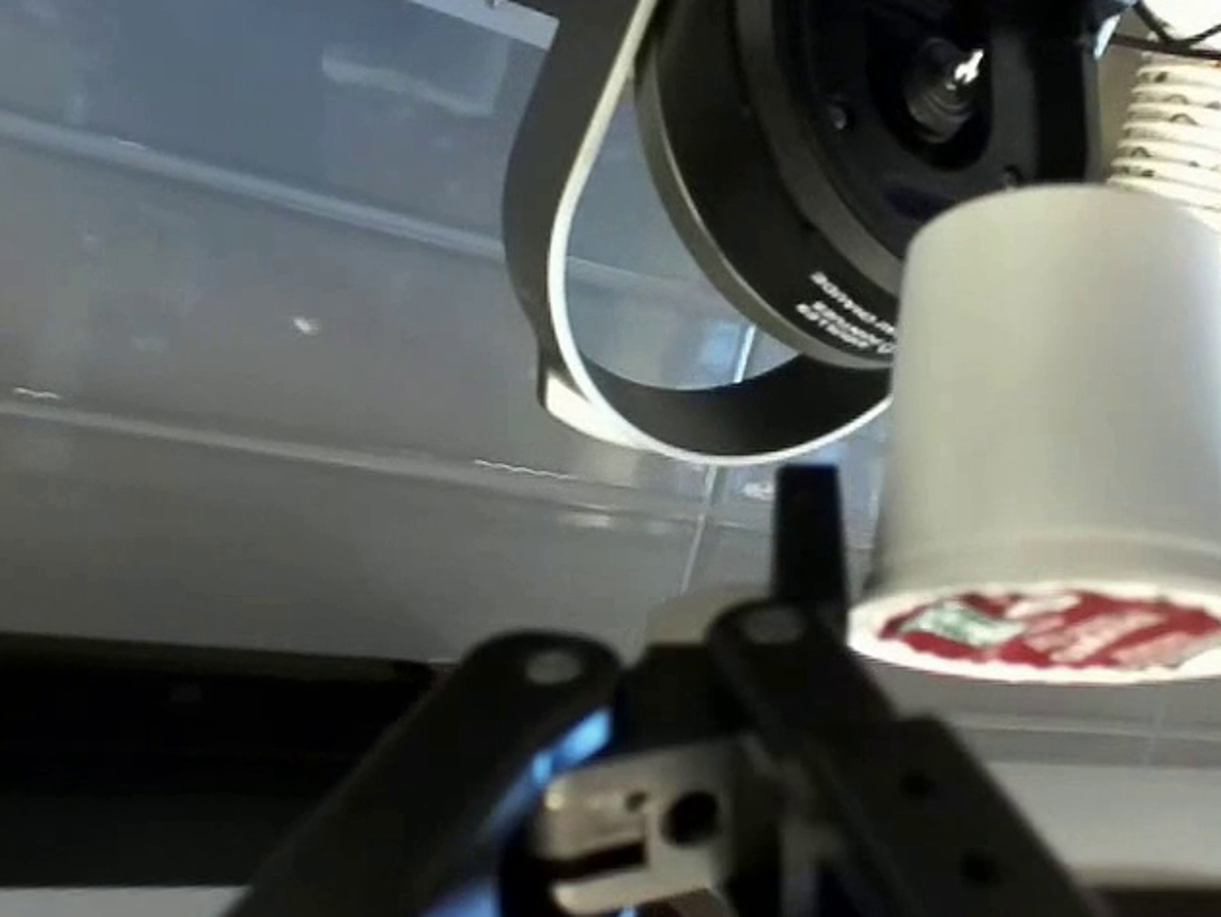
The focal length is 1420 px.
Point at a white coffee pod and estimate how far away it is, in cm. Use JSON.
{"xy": [1070, 379], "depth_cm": 14.6}
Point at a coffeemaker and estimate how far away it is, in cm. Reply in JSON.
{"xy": [809, 185], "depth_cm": 26.6}
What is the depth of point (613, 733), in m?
0.12
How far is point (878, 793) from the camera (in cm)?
9.4
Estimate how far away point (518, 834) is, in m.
0.10
